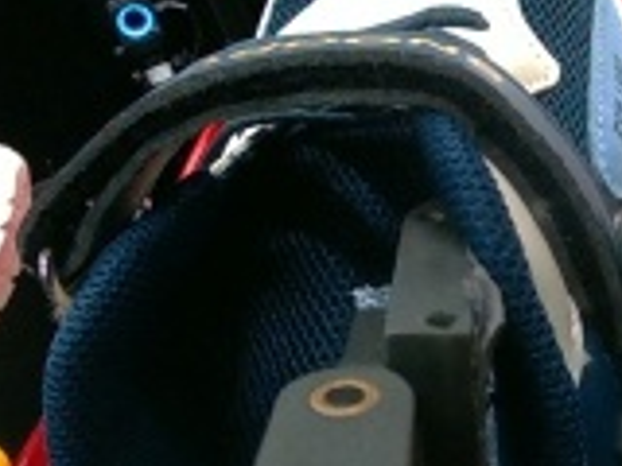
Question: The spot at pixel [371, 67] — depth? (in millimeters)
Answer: 100 mm

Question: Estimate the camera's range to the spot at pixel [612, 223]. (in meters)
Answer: 0.101 m

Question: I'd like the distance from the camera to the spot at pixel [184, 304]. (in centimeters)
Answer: 13.2 cm

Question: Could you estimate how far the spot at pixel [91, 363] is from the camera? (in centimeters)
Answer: 11.6 cm

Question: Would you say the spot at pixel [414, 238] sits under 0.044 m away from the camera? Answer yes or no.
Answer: no

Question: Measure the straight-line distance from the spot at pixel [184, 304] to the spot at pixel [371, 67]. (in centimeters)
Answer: 5.1 cm

